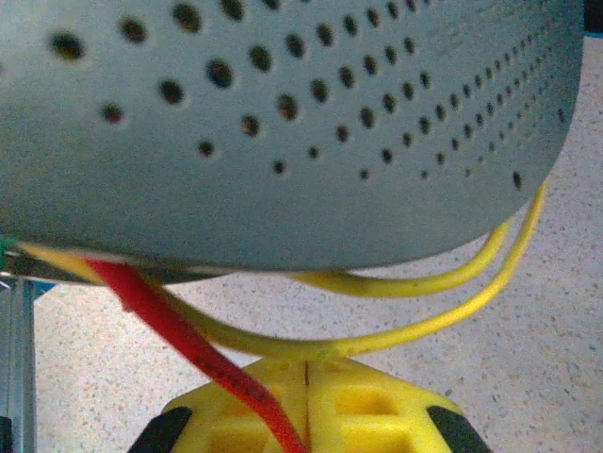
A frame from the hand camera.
**Question:** Depth to the point at <582, 144>, please.
**Answer:** 0.325 metres

**Question:** Checking: how far is the point at <506, 113> from my camera right now?
**Answer:** 0.076 metres

**Question:** How far from the camera would you say the point at <232, 424> is?
**Answer:** 0.059 metres

**Question:** Camera distance of the point at <546, 275>?
**Answer:** 0.265 metres

**Question:** What's the depth of the point at <465, 371> in this frame?
**Answer:** 0.244 metres

**Question:** i need the depth for the point at <485, 416>
**Answer:** 0.224 metres

